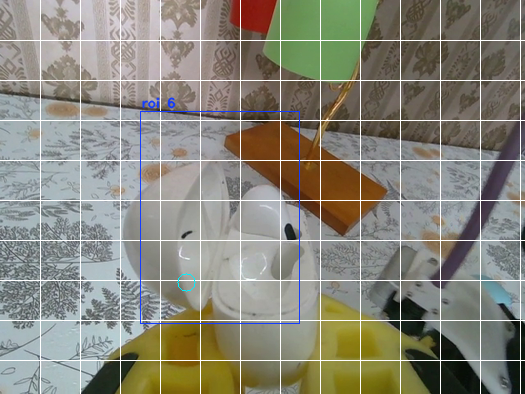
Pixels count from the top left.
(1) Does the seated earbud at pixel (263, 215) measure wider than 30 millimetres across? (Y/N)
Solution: N
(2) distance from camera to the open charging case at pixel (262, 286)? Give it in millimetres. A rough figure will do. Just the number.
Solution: 60
